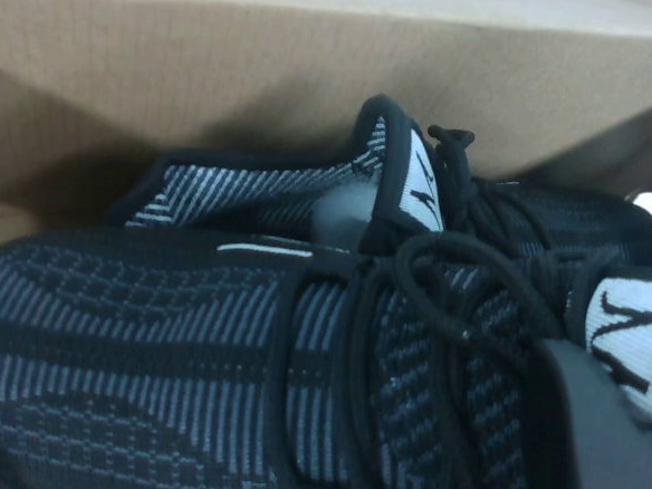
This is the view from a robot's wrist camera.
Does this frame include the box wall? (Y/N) Y
